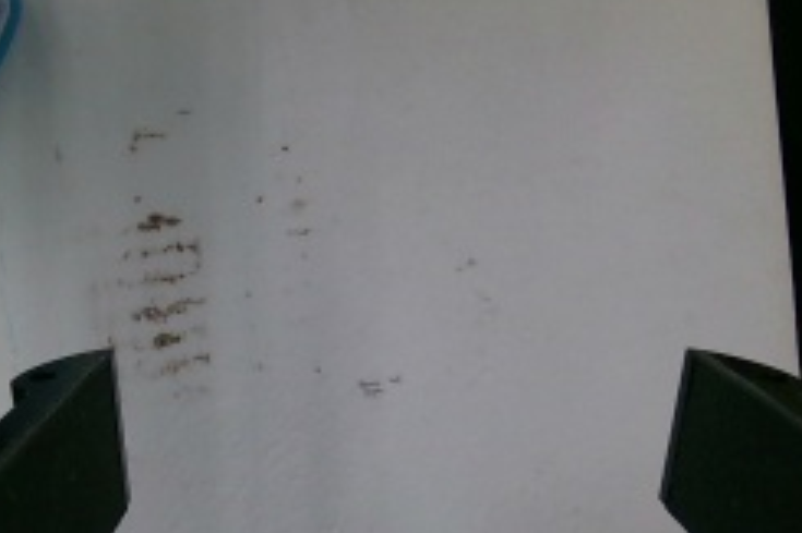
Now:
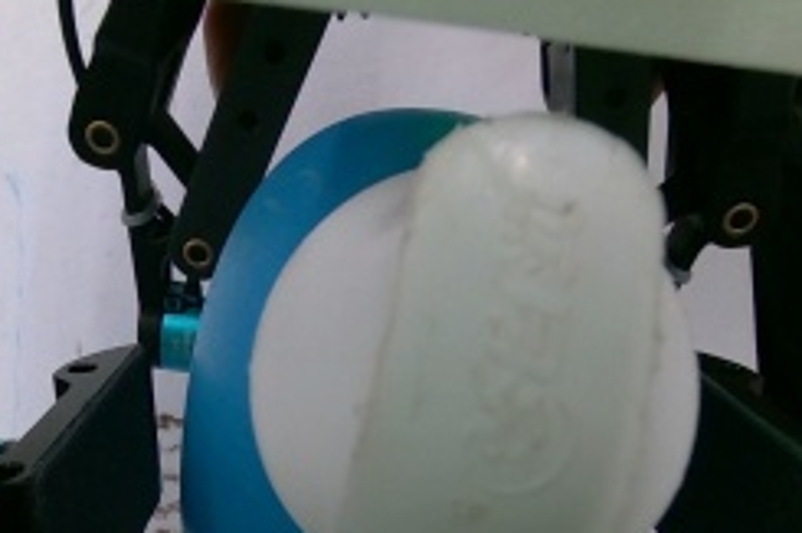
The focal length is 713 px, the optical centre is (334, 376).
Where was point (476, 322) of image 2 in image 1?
out of view
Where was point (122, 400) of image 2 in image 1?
on the gripper
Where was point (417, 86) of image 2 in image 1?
out of view
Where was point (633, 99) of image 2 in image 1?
out of view
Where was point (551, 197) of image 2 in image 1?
out of view
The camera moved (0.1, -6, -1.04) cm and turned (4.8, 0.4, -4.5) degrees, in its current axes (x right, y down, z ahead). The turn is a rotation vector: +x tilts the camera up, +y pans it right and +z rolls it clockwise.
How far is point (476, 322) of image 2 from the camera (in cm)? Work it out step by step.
Match in image 1: out of view, so can't triangulate
Depth ~ 6.1 cm
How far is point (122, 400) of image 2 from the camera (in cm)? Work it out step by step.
Match in image 1: it moves with the camera, so can't triangulate
Depth ~ 10.4 cm
